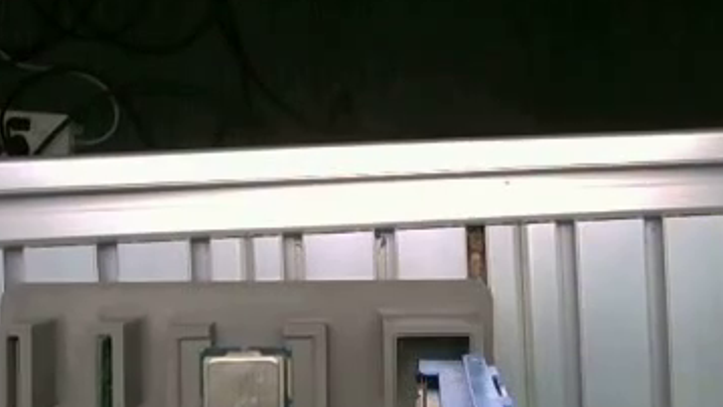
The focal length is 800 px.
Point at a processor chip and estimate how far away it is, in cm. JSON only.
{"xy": [246, 381], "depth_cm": 32.4}
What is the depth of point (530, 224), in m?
0.353
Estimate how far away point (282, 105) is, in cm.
116.6
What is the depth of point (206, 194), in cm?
34.5
